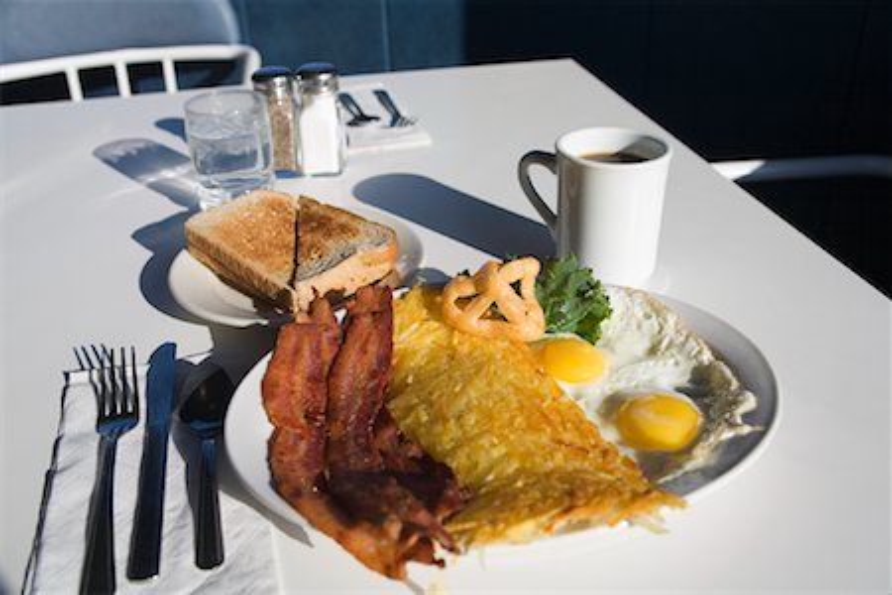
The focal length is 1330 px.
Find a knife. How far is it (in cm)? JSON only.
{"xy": [153, 465], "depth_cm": 71.6}
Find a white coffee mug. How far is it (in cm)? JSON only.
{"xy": [605, 199], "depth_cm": 86.4}
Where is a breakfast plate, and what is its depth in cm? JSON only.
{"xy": [686, 484], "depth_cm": 65.9}
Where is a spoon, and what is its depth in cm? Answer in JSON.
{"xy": [209, 433], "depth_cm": 73.4}
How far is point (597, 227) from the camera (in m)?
0.873
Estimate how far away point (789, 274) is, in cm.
90.7
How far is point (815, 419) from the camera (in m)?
0.754
